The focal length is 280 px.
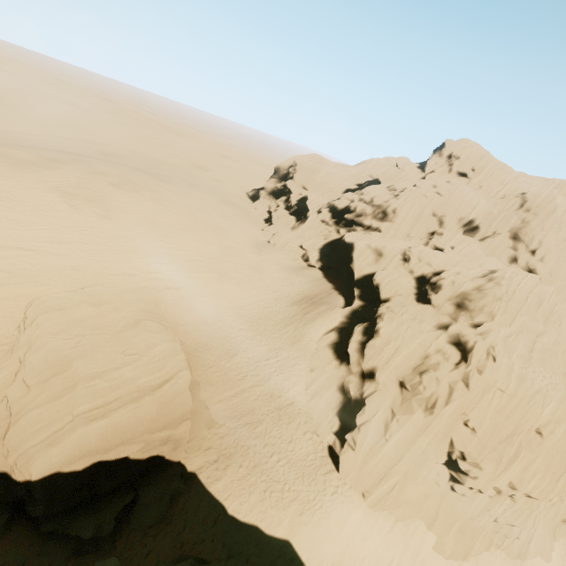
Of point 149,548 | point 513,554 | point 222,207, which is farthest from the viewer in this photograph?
point 222,207

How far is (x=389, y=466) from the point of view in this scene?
17578 millimetres

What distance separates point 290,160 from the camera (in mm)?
67750

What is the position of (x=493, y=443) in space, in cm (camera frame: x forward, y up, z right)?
(1753, -994, 1301)

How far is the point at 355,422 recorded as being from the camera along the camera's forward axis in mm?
19344

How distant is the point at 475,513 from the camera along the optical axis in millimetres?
17453

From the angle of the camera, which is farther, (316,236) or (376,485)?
(316,236)

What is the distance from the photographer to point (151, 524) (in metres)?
13.3

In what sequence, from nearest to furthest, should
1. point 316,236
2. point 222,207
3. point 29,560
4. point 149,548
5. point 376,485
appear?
point 29,560 < point 149,548 < point 376,485 < point 316,236 < point 222,207

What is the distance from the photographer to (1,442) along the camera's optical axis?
11648 millimetres

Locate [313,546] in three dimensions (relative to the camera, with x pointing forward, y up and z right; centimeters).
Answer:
(1470, -1366, 158)

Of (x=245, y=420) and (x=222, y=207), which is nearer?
(x=245, y=420)

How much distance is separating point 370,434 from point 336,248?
3180 cm

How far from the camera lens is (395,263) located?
3412cm

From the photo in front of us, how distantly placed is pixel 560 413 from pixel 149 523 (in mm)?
24294

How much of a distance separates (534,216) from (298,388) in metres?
40.8

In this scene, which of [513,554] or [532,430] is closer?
[532,430]

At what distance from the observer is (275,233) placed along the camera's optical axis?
49.8 meters

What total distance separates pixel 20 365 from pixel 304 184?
5705cm

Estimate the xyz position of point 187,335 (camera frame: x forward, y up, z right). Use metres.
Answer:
(22.50, -4.18, -7.63)

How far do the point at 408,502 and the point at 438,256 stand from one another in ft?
80.2

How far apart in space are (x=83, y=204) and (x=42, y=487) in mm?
23718

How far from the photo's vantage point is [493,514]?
57.0ft
